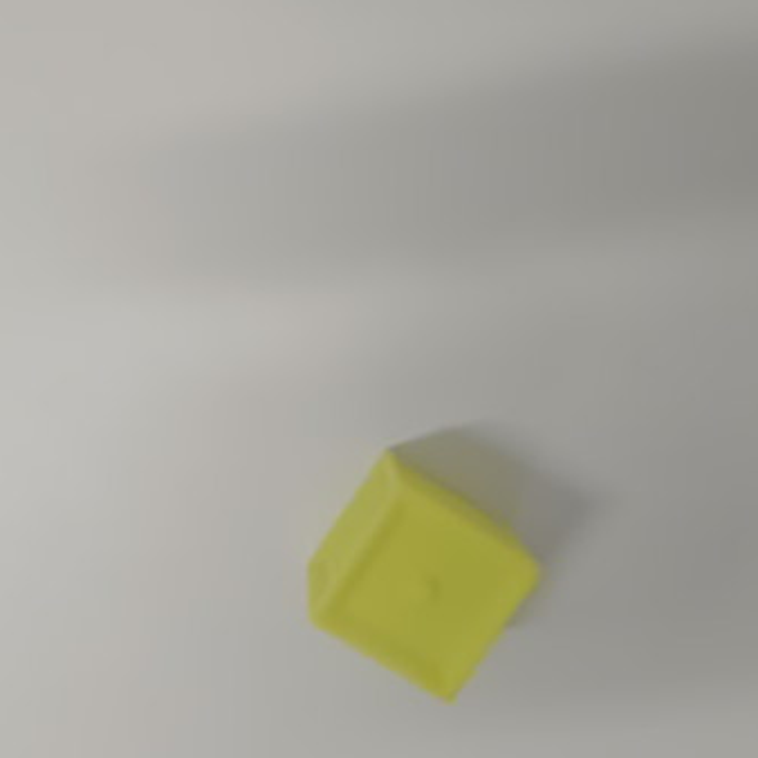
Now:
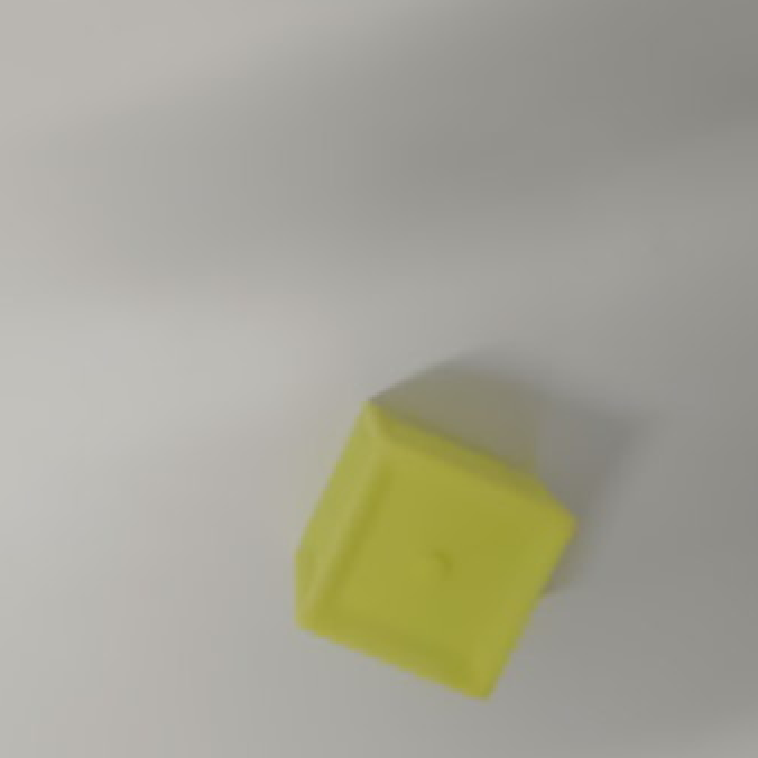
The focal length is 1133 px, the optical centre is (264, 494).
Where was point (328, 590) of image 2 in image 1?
[339, 597]
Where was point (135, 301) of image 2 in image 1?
[209, 342]
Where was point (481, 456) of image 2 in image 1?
[471, 507]
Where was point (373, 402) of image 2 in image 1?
[391, 451]
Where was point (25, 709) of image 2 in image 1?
[63, 666]
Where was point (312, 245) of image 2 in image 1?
[359, 318]
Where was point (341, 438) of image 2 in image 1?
[360, 477]
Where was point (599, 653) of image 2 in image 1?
[545, 682]
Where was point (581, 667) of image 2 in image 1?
[528, 692]
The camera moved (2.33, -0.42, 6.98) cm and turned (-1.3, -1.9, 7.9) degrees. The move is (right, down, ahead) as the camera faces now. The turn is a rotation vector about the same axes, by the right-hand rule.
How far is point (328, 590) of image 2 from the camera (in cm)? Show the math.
In image 1: (339, 597)
Lens distortion: small
Corrected for the turn = (339, 597) rotated by (1.3, 1.9, -7.9) degrees = (388, 558)
Shift in x = 388 - 328 = 60 px
Pixels from centre = 388 - 264 = 124 px
Depth = (focal length * move right - pixels from centre * move ahead) / shift = (1133 * 2.33 - 124 * 6.98) / 60 = (2639.89 - 865.52) / 60 = 1774.37 / 60 = 29.6 cm
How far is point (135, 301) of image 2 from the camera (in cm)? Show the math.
In image 1: (209, 342)
Lens distortion: small
Corrected for the turn = (209, 342) rotated by (1.3, 1.9, -7.9) degrees = (224, 322)
Shift in x = 224 - 135 = 89 px
Pixels from centre = 224 - 264 = -40 px
Depth = (focal length * move right - pixels from centre * move ahead) / shift = (1133 * 2.33 - (-40) * 6.98) / 89 = (2639.89 - (-279.2)) / 89 = 2919.09 / 89 = 32.8 cm
